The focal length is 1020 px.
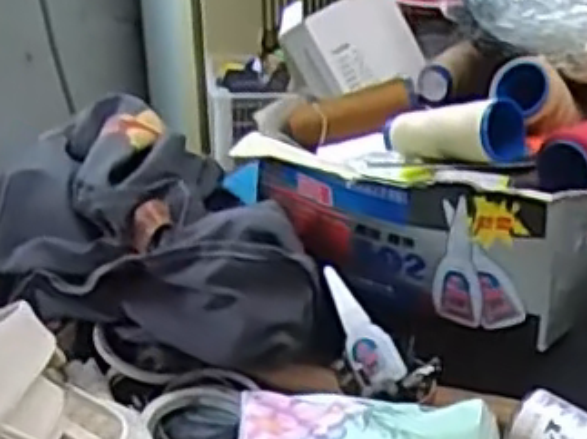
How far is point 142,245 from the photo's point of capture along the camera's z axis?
693 millimetres

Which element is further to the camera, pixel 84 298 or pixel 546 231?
pixel 84 298

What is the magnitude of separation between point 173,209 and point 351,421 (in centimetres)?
22.4

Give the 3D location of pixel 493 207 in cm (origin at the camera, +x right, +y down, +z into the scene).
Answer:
(12.8, -0.8, 64.9)

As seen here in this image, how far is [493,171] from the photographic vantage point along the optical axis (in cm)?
68.9

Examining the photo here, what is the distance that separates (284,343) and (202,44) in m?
1.521

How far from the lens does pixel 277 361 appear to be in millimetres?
698

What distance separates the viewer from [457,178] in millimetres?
678

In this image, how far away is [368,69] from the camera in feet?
2.743

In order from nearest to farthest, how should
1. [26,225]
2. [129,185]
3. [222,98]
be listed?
[129,185] < [26,225] < [222,98]

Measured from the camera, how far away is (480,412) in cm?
56.4

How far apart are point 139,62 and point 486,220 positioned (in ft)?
5.931

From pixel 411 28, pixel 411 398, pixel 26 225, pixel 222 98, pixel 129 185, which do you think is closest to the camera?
pixel 411 398

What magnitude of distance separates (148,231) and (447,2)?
31.0 centimetres

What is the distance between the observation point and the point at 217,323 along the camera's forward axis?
2.269 ft

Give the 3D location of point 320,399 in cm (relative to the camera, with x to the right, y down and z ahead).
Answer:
(1.6, 10.6, 59.1)

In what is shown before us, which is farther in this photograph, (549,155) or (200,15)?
(200,15)

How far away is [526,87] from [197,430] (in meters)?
0.349

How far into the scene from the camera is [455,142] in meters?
0.678

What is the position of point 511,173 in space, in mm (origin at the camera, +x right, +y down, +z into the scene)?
(149, -32, 692)

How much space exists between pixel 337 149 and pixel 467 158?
13.4 cm

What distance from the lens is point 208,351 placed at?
27.98 inches
